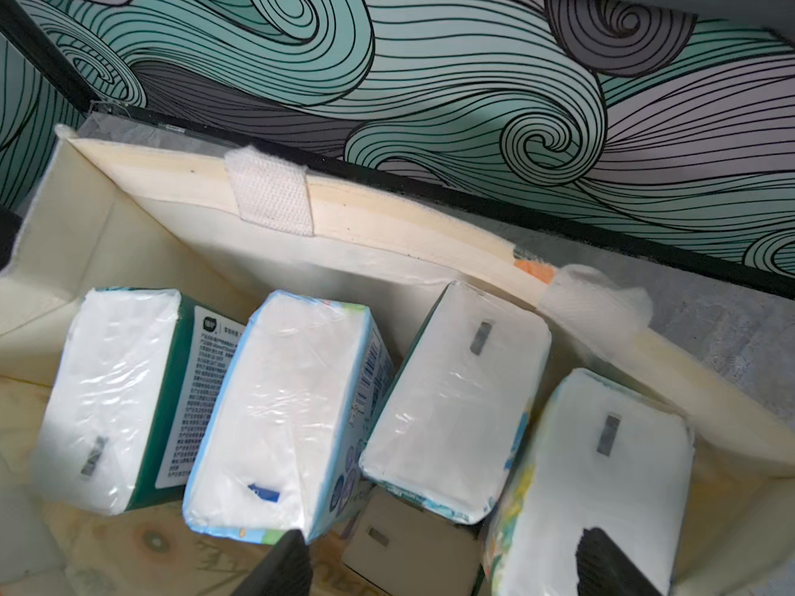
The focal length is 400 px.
Determine whether the green pack is within 33 cm of the end-effector fingertips.
[A] No [B] Yes
-> [B] Yes
